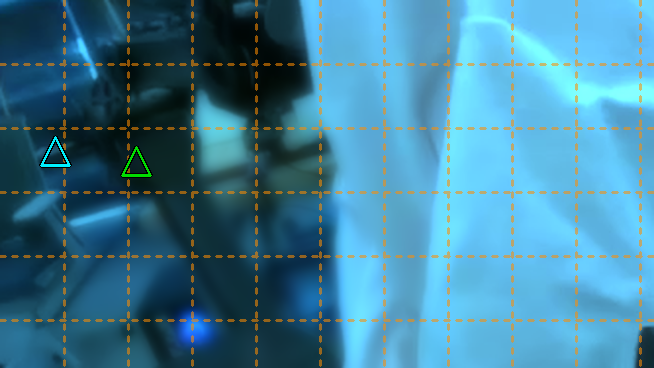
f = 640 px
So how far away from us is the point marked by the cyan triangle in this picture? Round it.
Approx. 158 inches
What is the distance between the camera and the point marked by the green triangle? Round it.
Approx. 21 inches
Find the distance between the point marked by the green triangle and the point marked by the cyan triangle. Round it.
Approx. 148 inches
